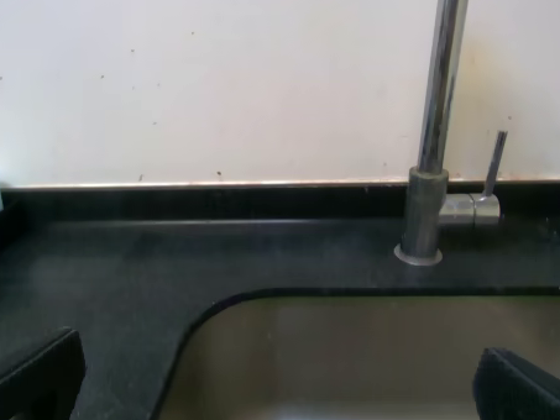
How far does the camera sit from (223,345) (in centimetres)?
36.5

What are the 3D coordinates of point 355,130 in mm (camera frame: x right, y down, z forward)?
(88, -93, 473)

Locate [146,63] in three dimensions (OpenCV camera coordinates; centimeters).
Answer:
(-14.8, -16.3, 45.1)

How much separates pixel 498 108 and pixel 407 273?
0.228 meters

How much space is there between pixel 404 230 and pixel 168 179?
11.32 inches

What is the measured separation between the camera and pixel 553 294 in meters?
0.377

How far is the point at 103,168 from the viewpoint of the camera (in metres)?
0.503

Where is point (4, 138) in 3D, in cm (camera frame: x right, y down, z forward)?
(-33.8, -8.7, 49.3)

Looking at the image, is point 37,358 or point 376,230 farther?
point 376,230

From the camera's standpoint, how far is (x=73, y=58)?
0.452 metres

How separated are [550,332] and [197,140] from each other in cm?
42.1

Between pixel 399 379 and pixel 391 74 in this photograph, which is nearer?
pixel 399 379

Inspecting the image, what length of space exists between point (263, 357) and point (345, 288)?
10.1 centimetres

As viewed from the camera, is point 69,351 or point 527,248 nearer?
point 69,351

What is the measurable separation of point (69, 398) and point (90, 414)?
0.218 meters

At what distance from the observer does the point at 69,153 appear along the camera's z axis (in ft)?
1.630

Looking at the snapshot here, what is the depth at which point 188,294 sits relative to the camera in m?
0.383

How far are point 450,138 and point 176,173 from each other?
1.094 feet

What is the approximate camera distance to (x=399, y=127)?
0.470 metres

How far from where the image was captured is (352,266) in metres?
0.413

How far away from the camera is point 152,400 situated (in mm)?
277

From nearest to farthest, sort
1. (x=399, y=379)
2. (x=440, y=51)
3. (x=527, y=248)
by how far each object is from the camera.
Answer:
(x=440, y=51) < (x=399, y=379) < (x=527, y=248)

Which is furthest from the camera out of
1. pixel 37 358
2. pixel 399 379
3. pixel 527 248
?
pixel 527 248
